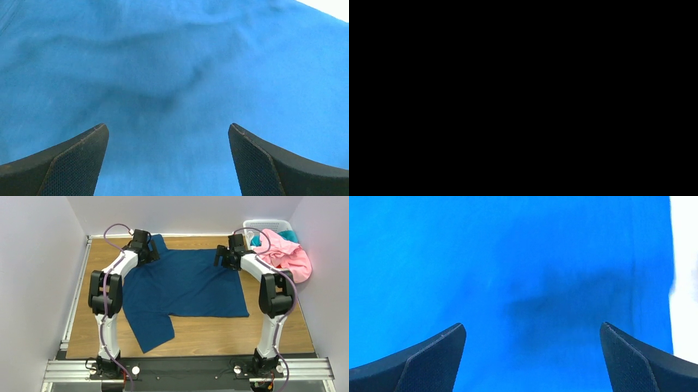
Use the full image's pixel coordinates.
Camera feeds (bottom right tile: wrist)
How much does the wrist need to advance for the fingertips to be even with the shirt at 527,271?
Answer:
0.051 metres
